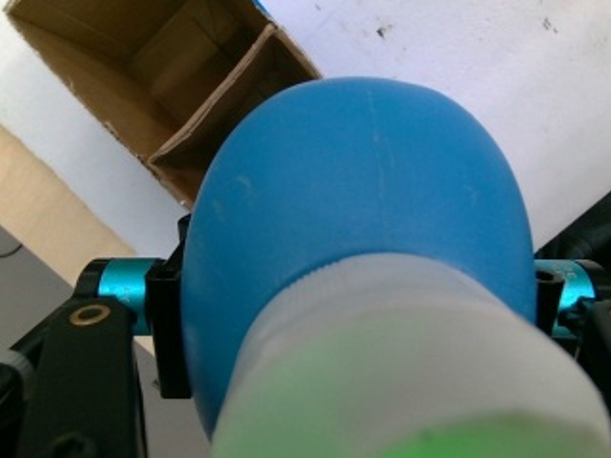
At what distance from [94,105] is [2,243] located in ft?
3.744

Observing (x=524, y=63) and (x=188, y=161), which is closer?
(x=188, y=161)

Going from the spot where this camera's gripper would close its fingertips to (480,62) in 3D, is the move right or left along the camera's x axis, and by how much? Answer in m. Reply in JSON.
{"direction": "right", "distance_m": 0.145}

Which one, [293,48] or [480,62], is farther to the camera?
[480,62]

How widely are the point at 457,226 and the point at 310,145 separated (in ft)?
0.117

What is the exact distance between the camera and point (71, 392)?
6.6 centimetres

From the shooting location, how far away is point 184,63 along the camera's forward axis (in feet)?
1.156

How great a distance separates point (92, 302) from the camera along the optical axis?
0.297 feet

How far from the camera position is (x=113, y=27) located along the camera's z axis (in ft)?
0.968

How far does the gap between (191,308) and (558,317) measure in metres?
0.088

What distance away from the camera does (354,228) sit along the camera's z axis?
0.275ft

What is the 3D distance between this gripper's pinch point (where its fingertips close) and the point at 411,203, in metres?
0.030

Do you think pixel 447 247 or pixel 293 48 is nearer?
pixel 447 247

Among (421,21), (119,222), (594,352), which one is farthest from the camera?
(119,222)

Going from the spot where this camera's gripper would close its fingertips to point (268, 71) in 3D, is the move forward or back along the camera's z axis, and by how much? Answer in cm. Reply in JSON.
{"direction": "forward", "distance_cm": 16.9}

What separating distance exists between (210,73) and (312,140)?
11.76 inches

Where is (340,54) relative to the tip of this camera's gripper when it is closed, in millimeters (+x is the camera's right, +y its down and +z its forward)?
(23, -153, 247)

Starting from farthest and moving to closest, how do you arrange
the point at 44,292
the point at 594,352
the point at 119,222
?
the point at 44,292, the point at 119,222, the point at 594,352

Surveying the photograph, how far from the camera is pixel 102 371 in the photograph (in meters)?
0.071

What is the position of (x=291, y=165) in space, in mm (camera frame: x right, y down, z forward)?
(-3, -14, 90)

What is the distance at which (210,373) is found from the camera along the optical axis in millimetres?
90

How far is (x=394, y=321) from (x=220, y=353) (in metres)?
0.043

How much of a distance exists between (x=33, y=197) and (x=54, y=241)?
46 mm

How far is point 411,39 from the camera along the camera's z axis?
358mm

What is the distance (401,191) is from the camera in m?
0.087

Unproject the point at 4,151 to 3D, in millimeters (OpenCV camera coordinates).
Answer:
(-280, -72, 377)

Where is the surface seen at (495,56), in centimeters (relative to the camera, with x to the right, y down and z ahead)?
(16.6, -15.1, 36.4)
